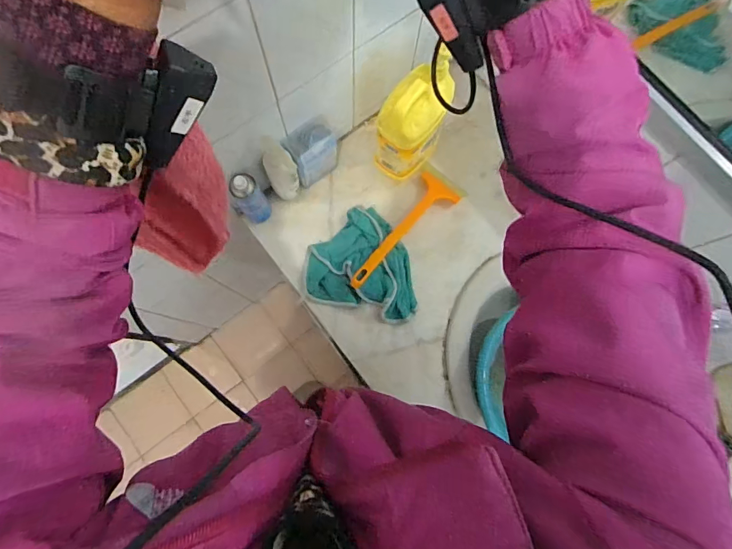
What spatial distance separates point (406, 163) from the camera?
0.788m

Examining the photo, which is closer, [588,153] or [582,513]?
[582,513]

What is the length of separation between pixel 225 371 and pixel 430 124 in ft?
3.555

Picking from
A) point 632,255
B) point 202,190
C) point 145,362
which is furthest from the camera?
point 145,362

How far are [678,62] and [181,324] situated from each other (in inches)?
56.96

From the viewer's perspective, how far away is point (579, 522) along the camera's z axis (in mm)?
182

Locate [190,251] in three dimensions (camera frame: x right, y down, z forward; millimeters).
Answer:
(-219, -28, 534)

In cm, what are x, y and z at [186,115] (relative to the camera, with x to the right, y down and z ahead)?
(-10.7, -9.5, 25.4)

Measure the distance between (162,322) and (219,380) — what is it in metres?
0.305

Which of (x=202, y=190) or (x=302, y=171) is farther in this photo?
(x=302, y=171)

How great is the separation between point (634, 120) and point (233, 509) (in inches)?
12.81

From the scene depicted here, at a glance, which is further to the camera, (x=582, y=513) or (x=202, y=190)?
(x=202, y=190)

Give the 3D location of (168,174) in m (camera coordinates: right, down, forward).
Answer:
(-0.175, -0.089, 0.376)

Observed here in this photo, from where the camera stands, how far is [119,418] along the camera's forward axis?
4.523 feet

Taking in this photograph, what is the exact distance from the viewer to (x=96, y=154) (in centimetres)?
21.8

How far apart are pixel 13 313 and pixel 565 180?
0.333m

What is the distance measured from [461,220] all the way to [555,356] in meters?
0.618

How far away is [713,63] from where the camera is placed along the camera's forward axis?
931mm

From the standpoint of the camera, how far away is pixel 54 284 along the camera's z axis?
234mm

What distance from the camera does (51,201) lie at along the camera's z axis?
8.56 inches

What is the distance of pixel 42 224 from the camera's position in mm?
219

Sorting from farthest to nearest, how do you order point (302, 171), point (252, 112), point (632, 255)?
point (302, 171) > point (252, 112) > point (632, 255)

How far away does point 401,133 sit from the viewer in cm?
68.4
